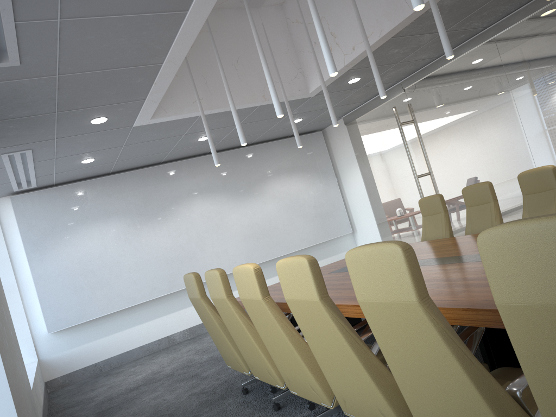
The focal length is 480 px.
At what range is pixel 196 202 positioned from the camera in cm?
973

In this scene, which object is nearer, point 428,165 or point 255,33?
point 255,33

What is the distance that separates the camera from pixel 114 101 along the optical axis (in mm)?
5477

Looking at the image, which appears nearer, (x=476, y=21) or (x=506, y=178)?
(x=476, y=21)

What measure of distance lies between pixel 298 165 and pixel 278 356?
7.50 metres

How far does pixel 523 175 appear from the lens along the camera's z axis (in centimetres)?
523

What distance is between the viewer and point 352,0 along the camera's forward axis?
5.36 metres

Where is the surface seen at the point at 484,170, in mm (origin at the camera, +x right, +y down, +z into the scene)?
(3334, -609, 7770)

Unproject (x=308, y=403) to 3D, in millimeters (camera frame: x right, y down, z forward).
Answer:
(264, 1678, 4150)

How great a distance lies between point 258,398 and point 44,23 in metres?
3.84

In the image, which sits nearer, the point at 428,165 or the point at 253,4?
the point at 253,4

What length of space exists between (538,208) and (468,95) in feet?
10.3

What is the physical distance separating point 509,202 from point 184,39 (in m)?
5.63

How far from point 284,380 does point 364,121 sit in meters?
7.04

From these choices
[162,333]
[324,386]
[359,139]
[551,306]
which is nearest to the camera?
[551,306]

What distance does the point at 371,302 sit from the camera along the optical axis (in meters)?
2.22

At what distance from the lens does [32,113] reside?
5098 millimetres

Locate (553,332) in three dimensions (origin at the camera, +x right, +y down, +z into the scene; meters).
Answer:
(0.84, 0.37, 1.46)

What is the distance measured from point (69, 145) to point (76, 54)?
281 centimetres

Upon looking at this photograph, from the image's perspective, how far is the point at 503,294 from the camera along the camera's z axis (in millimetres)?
1558

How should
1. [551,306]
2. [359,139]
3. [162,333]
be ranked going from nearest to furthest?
[551,306]
[162,333]
[359,139]

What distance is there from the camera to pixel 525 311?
1.51m

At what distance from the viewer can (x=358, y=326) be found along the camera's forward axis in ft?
11.7
